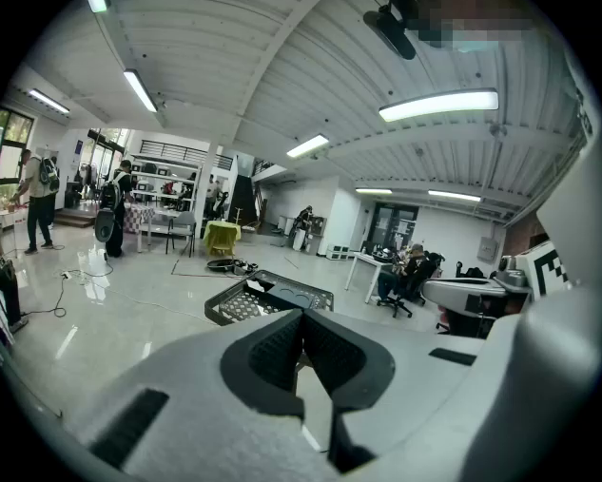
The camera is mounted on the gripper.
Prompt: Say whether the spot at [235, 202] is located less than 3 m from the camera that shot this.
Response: No.

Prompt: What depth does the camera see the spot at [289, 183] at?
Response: ~6.47 m.

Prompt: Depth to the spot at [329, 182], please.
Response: ~4.60 m.

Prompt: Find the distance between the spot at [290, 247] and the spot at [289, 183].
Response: ~3.33 m.

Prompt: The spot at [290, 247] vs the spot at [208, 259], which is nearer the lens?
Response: The spot at [208, 259].

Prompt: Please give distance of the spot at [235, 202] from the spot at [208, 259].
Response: ~4.68 m.

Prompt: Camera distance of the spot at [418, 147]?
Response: ~1.83 m.

